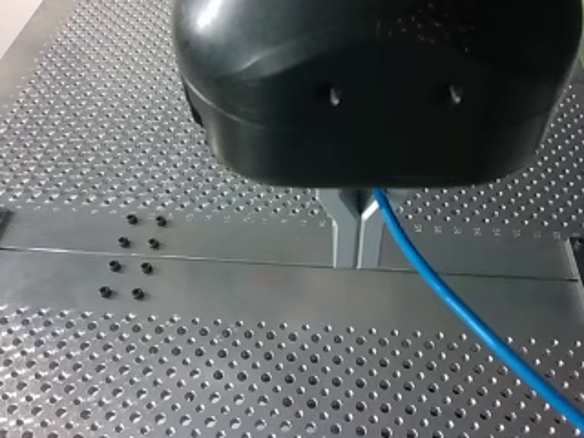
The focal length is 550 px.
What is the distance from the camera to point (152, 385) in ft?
1.514

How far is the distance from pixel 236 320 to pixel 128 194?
0.202 meters

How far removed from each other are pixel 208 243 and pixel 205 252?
1.2 cm

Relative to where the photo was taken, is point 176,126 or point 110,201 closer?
point 110,201

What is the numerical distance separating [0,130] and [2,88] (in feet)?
0.283

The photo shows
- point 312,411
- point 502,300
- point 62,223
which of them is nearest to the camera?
point 312,411

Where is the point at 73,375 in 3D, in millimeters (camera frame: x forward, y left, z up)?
(470, 182, -131)

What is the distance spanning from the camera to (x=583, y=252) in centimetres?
53.8

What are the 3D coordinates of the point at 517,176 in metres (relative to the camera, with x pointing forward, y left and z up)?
(0.615, -0.252, 0.048)

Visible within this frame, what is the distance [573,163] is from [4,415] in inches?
24.39

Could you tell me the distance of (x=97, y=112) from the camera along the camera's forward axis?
0.700m

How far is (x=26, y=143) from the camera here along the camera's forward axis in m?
0.664

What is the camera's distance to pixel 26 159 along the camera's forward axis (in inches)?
25.41

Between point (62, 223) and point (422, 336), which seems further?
point (62, 223)

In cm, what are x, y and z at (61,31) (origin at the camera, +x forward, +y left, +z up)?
(82.0, 33.0, 26.8)

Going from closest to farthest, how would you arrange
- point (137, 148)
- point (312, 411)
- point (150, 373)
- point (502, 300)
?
point (312, 411) → point (150, 373) → point (502, 300) → point (137, 148)

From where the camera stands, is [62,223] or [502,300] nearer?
[502,300]

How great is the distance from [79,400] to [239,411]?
5.23 inches

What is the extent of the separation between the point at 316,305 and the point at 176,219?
17.9cm

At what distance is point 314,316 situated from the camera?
1.646ft

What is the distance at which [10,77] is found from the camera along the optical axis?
75.0 centimetres

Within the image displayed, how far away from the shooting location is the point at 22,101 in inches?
28.21

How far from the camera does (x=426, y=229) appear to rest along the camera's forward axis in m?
0.568
